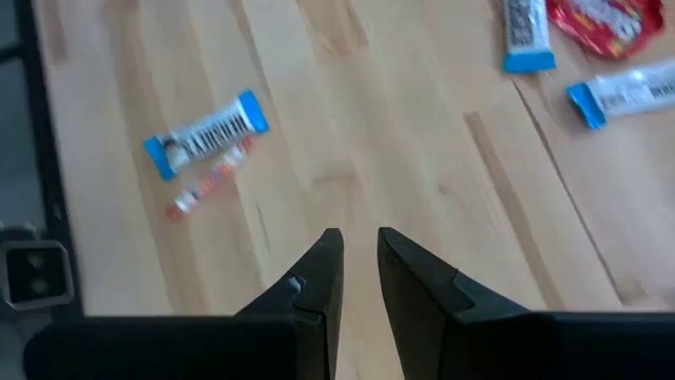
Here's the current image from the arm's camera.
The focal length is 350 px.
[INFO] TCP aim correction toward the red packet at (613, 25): 18.7 centimetres to the right, 7.8 centimetres up
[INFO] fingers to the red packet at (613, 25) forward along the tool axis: 17.1 centimetres
